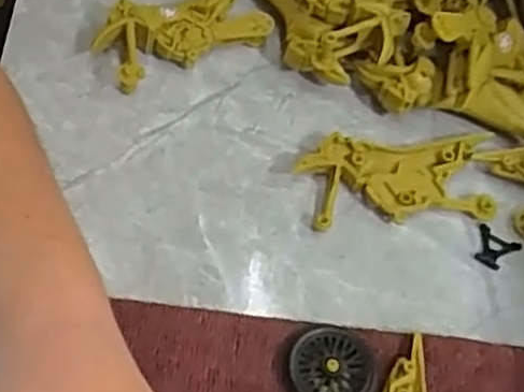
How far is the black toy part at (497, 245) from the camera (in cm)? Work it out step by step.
Edge pixels: (478, 226), (521, 249)
Actual size: about 2.4 cm
Size in pixels = sqrt((521 - 478)^2 + (249 - 226)^2) = 49 px
Focal length: about 770 px
Depth = focal length * actual size / size in pixels = 770 * 2.4 / 49 = 37.7 cm
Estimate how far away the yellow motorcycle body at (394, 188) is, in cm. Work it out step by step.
Edge pixels: (293, 170), (472, 158)
Actual size: about 9.1 cm
Size in pixels = sqrt((472 - 293)^2 + (170 - 158)^2) = 179 px
Depth = focal length * actual size / size in pixels = 770 * 9.1 / 179 = 39.1 cm
